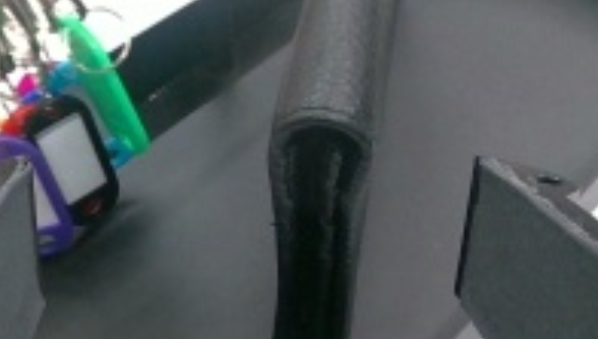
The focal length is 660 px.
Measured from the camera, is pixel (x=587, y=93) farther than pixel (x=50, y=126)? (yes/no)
yes

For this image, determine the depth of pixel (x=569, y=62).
0.268m.

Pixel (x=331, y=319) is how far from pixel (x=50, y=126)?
That's roughly 0.093m.

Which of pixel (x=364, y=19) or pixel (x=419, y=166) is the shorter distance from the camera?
Pixel (x=364, y=19) is closer.

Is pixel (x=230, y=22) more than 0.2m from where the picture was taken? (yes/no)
yes

